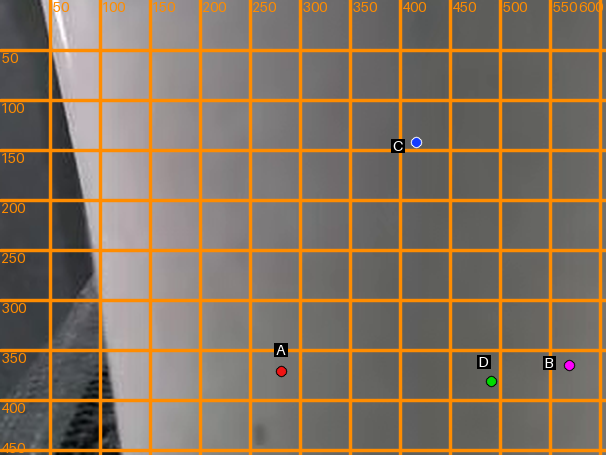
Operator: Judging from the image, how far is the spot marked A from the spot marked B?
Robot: 0.022 meters.
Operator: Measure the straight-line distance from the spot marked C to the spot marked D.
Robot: 0.021 meters.
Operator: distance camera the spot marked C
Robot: 0.054 meters.
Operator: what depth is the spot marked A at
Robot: 0.063 meters.
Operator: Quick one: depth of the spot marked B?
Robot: 0.062 meters.
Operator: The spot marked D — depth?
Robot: 0.062 meters.
